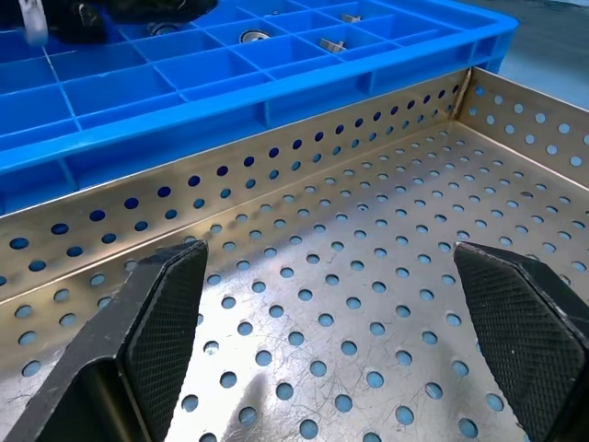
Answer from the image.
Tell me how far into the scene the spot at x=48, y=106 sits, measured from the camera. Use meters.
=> 0.211 m
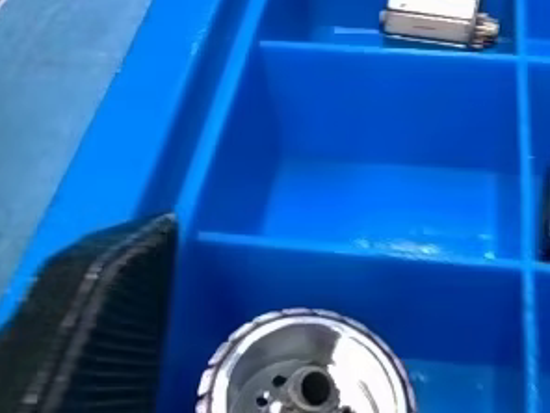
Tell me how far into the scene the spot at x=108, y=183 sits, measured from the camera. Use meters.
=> 0.113 m
